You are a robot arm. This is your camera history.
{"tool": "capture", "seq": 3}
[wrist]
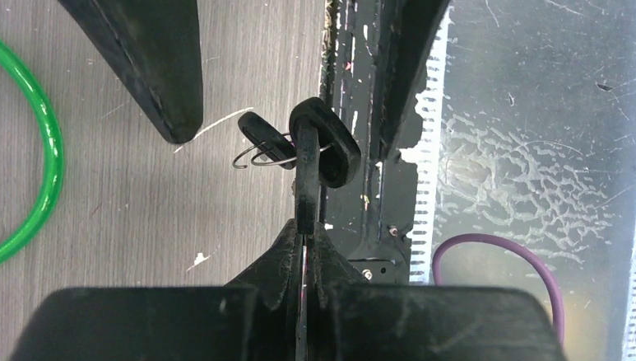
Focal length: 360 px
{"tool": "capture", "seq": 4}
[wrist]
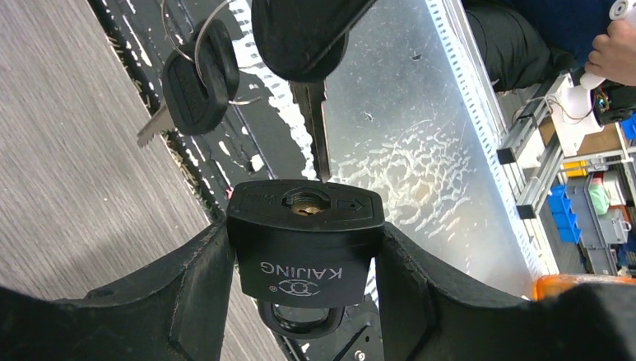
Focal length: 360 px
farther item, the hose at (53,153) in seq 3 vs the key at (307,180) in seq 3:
the hose
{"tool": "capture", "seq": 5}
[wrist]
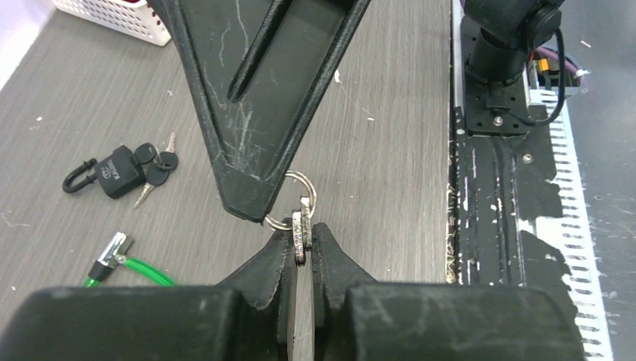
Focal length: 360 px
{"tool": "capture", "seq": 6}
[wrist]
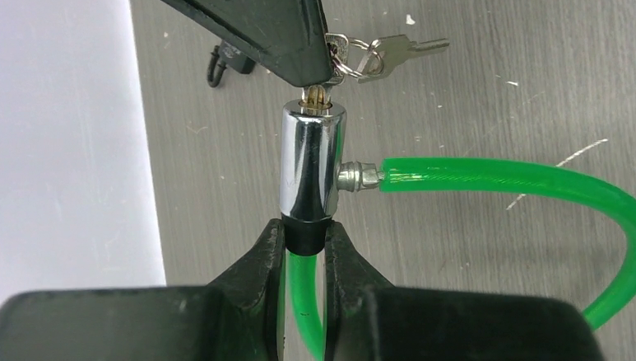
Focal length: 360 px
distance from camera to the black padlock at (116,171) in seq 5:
435 millimeters
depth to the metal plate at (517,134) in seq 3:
423 millimeters
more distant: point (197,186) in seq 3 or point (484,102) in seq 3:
point (484,102) in seq 3
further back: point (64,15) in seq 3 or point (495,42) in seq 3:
point (495,42) in seq 3
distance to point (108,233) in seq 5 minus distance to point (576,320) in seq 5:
95 millimeters
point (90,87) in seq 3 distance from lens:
278 millimeters
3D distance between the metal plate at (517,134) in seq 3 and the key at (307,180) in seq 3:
408 millimeters
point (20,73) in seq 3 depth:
251 millimeters
